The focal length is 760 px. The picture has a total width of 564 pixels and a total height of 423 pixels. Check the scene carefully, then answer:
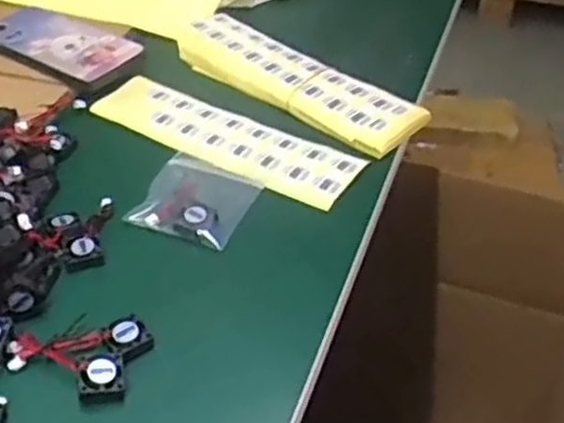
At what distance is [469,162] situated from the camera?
1.132 m

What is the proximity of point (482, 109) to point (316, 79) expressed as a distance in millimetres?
537

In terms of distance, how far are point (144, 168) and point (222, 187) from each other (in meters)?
0.068

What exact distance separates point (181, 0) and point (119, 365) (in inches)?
17.24

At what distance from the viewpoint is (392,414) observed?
3.591ft

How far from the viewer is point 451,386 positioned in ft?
3.378

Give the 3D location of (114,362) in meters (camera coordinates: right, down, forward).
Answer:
(-0.097, 0.088, 0.439)

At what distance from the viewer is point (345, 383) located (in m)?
1.102

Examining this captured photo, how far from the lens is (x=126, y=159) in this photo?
1.937ft

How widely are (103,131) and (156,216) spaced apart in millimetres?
123

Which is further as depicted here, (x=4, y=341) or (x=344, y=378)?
(x=344, y=378)

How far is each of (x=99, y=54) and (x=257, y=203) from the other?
22.7cm

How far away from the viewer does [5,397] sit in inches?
16.73

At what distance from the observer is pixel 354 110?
1.989 feet

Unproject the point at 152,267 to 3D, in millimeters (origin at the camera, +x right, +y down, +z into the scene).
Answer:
(-87, 38, 507)

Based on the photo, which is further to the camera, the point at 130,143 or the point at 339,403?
the point at 339,403

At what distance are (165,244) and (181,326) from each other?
0.071 metres

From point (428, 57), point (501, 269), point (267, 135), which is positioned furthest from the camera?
point (501, 269)

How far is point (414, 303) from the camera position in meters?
0.984

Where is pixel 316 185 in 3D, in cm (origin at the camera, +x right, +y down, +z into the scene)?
(2.5, -1.9, 56.5)

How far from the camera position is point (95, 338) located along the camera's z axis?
452mm

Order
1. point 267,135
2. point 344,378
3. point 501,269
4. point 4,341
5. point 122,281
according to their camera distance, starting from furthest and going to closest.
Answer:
point 344,378, point 501,269, point 267,135, point 122,281, point 4,341

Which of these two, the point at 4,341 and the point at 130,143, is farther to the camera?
the point at 130,143
